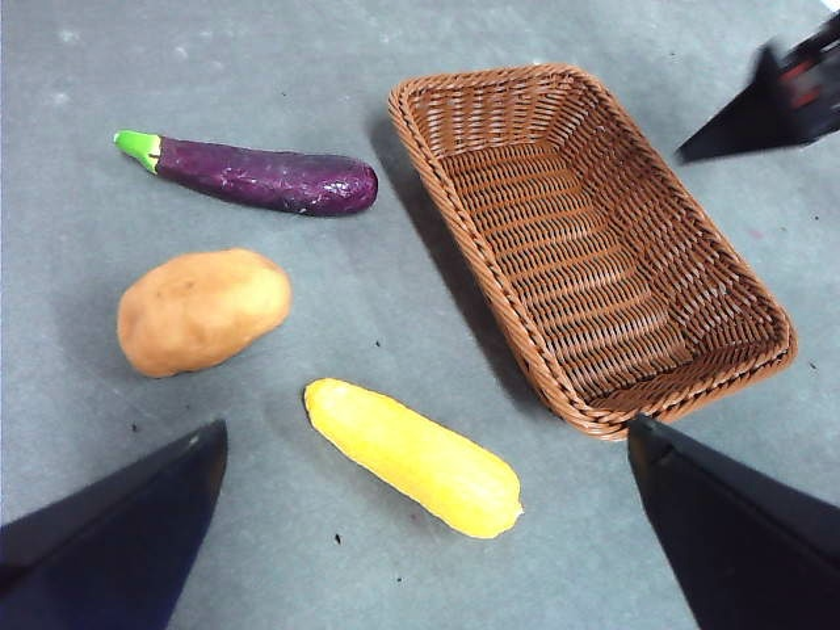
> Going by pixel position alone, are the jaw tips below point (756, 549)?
No.
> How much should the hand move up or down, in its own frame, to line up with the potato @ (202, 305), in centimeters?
3.3 centimeters down.
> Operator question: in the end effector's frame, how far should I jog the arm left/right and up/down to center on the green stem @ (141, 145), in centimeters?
19.1 centimeters to the left / 3.9 centimeters up.
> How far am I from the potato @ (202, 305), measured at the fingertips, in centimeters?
Roughly 21.9 centimeters.
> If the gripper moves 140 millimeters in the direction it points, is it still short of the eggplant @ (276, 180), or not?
Yes.
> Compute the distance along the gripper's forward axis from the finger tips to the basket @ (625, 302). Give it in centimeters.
Roughly 30.8 centimeters.
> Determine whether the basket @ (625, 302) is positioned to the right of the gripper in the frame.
Yes.
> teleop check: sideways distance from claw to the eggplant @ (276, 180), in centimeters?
10.4 centimeters to the left.
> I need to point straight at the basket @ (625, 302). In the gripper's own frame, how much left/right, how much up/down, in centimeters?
14.6 centimeters to the right / 7.5 centimeters down.
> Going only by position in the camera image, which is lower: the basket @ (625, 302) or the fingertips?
The fingertips.
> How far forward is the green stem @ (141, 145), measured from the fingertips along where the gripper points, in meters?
Roughly 0.295 meters.
